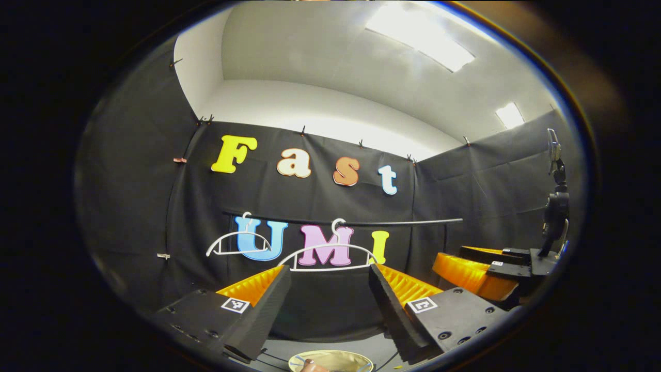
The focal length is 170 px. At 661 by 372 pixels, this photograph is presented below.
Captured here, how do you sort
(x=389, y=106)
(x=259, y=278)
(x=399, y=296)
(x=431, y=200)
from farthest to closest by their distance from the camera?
(x=389, y=106), (x=431, y=200), (x=259, y=278), (x=399, y=296)

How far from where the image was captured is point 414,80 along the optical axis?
1.652 metres

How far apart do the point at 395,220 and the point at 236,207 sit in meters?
1.116

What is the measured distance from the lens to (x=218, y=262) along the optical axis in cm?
75.5

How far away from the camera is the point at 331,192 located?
3.704 ft

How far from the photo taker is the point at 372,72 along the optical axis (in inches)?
68.23

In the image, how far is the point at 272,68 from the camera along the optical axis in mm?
1769

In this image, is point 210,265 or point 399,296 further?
point 210,265

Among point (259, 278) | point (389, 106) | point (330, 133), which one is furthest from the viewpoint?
point (389, 106)

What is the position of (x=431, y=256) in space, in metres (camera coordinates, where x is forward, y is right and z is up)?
(0.921, 0.722, -0.542)

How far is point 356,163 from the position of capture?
4.158 ft

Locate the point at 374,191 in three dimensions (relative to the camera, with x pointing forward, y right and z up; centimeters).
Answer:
(121.3, 33.0, -2.3)

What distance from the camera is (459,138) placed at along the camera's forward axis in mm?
2559

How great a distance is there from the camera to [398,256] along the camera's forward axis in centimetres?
108.1

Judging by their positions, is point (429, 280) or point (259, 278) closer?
point (259, 278)

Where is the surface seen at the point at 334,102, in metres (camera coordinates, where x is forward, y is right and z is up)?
(2.064, 0.057, 1.407)

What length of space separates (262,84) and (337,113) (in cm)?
134.8

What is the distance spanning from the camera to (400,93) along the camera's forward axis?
1.997 meters

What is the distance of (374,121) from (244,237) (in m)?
2.192

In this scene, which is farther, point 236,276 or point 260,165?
point 260,165

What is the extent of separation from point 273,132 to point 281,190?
0.546 meters

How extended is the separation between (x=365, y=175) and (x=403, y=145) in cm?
119.5

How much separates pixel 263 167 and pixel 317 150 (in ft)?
1.418
